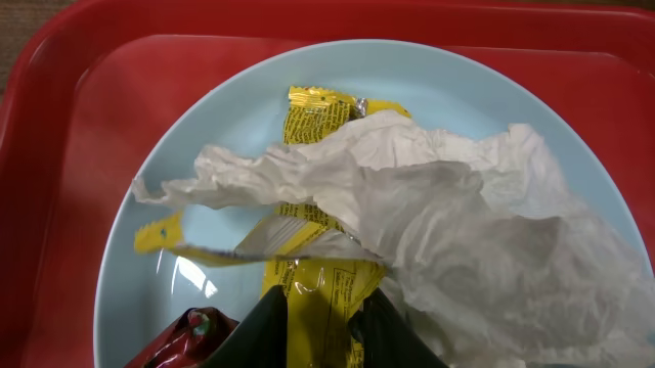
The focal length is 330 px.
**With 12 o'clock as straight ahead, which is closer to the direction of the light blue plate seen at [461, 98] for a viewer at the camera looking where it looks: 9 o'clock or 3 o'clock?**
3 o'clock

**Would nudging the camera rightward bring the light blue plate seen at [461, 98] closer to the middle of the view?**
Yes

